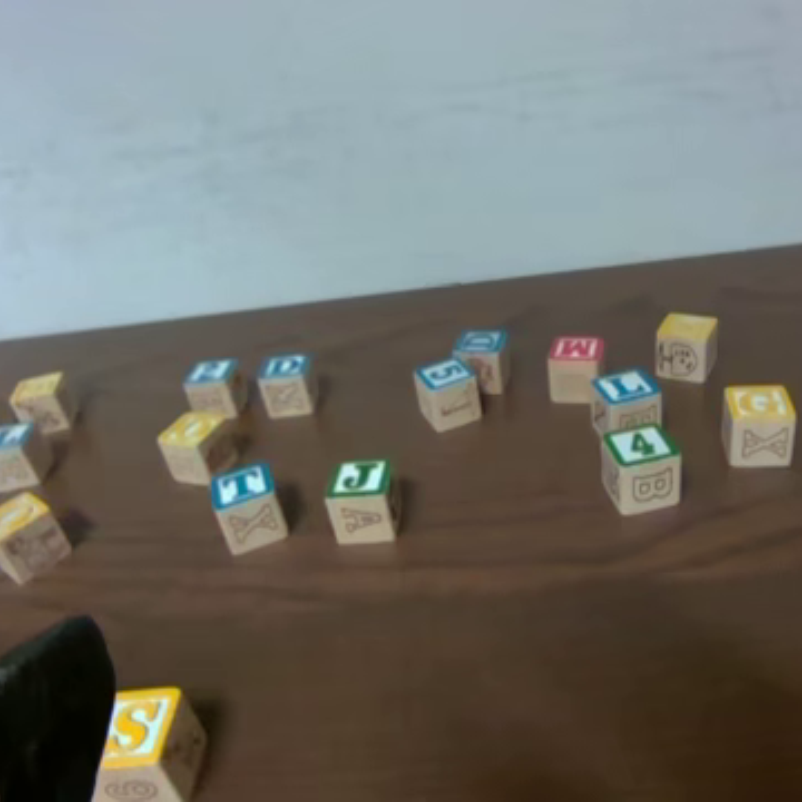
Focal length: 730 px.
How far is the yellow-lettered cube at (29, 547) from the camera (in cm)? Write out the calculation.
True span ≈ 4.1 cm
Edges: (3, 505), (44, 571)
Span in the image = √((44 − 3)² + (571 − 505)²) = 78 px
Depth = focal length × true span ÷ span in the image = 730 × 4.1 ÷ 78 = 38.4 cm
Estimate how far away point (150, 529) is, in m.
0.393
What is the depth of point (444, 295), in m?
0.605
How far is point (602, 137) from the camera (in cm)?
55.8
